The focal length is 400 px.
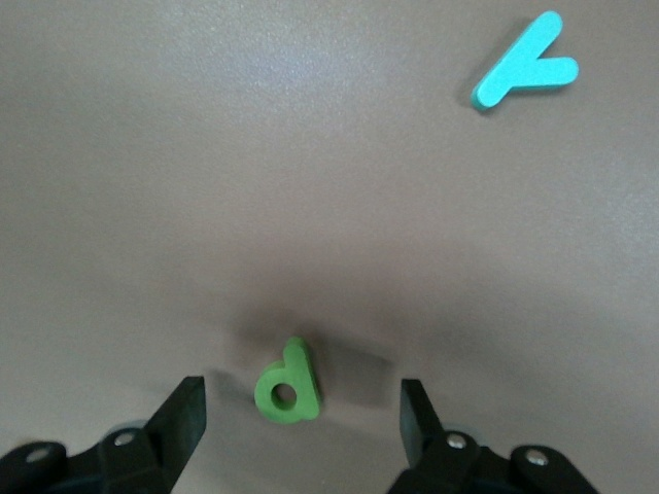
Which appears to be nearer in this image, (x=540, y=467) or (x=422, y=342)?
(x=540, y=467)

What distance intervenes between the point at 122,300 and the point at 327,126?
0.107 m

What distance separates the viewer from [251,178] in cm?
15.0

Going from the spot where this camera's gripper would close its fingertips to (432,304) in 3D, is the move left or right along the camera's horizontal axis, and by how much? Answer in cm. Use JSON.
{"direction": "right", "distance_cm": 5.0}

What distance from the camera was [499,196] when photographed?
0.480 feet

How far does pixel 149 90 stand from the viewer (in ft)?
0.479

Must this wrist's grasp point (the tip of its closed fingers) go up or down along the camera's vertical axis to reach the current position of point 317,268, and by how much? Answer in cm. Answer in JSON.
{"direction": "up", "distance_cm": 5.2}

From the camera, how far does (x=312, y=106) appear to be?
0.144 metres

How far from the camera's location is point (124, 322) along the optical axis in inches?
6.39

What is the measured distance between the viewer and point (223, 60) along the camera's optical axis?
14.3 centimetres

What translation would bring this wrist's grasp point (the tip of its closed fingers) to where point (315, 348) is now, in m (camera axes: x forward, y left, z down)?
(-0.004, -0.004, -0.020)

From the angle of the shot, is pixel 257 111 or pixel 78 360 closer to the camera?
pixel 257 111

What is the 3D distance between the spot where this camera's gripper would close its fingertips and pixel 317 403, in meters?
0.009

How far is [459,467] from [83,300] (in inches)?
5.95

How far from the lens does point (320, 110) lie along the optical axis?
144 mm

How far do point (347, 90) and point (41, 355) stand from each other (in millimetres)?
166

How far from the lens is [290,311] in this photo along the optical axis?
0.518 ft

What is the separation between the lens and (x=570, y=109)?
0.140m

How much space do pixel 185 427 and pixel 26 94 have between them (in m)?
0.136

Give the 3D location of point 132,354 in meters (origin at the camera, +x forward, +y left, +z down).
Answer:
(0.165, 0.083, 0.044)

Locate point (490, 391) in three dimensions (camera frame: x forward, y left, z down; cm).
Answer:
(15.9, -6.4, 5.8)

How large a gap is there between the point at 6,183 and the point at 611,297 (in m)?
0.238

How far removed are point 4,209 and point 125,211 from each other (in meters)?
0.049

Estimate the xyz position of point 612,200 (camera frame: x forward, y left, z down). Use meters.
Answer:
(0.144, -0.103, -0.018)

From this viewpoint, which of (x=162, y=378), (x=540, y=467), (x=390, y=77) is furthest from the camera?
(x=162, y=378)

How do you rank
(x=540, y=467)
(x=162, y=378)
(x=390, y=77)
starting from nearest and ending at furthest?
(x=540, y=467) → (x=390, y=77) → (x=162, y=378)
